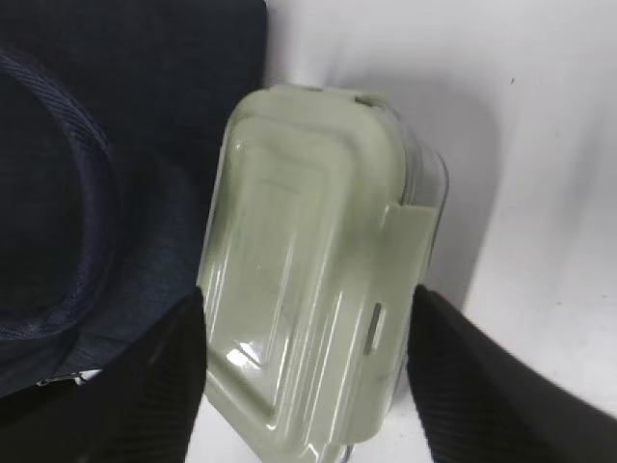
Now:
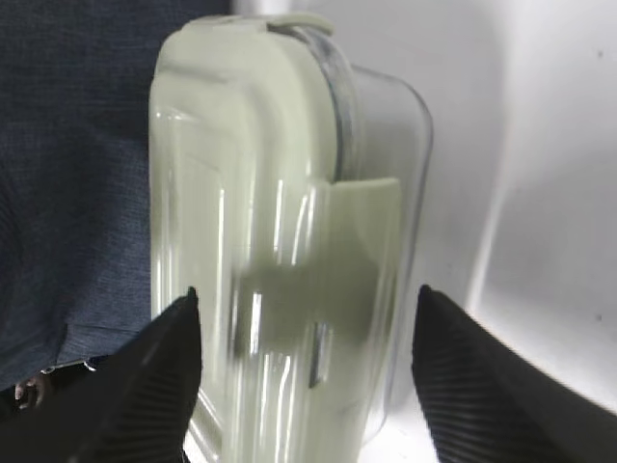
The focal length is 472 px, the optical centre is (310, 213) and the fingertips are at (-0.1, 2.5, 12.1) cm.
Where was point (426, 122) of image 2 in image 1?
[445, 175]
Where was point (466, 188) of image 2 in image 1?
[466, 223]
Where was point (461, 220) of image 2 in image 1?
[460, 245]
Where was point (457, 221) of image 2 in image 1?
[457, 245]
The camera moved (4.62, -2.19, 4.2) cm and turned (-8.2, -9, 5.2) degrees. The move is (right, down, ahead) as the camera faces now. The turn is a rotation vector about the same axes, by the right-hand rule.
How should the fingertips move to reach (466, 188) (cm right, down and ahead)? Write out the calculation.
In image 1: (466, 223)
Lens distortion: small
With the camera's turn undone = (466, 223) rotated by (8.2, 9, -5.2) degrees = (553, 135)
Parallax in x = 553 - 466 = 87 px
Pixels from centre = 553 - 310 = 243 px
Depth = (focal length * move right - pixels from centre * move ahead) / parallax = (472 * 4.62 - 243 * 4.2) / 87 = (2180.64 - 1020.6) / 87 = 1160.04 / 87 = 13.3 cm
Right of the camera = (x - centre x) * depth / focal length = (466 - 310) * 13.3 / 472 = 4.4 cm
Down from the camera = (y - centre y) * depth / focal length = (188 - 213) * 13.3 / 472 = -0.7 cm
From the fingertips = (right, down, depth) - fingertips = (4.4, -0.7, 13.3) - (-0.1, 2.5, 12.1) = (4.5, -3.2, 1.2) cm
Between the fingers? no
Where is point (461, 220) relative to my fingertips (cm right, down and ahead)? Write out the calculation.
In image 1: (460, 245)
Lens distortion: small
With the camera's turn undone = (460, 245) rotated by (8.2, 9, -5.2) degrees = (547, 159)
Parallax in x = 547 - 461 = 86 px
Pixels from centre = 547 - 310 = 237 px
Depth = (focal length * move right - pixels from centre * move ahead) / parallax = (472 * 4.62 - 237 * 4.2) / 86 = (2180.64 - 995.4) / 86 = 1185.24 / 86 = 13.8 cm
Right of the camera = (x - centre x) * depth / focal length = (461 - 310) * 13.8 / 472 = 4.4 cm
Down from the camera = (y - centre y) * depth / focal length = (220 - 213) * 13.8 / 472 = 0.2 cm
From the fingertips = (right, down, depth) - fingertips = (4.4, 0.2, 13.8) - (-0.1, 2.5, 12.1) = (4.5, -2.3, 1.7) cm
Between the fingers? no
